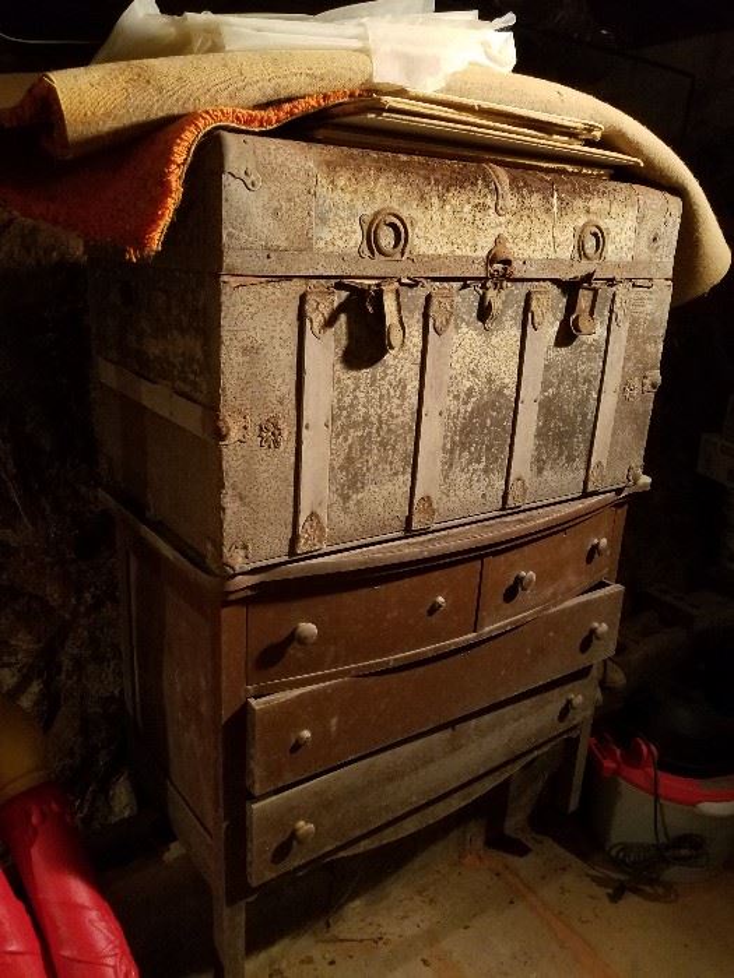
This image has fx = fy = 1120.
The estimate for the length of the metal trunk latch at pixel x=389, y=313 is 0.1 metres.
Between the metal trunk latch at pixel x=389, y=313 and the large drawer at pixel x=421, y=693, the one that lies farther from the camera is the large drawer.
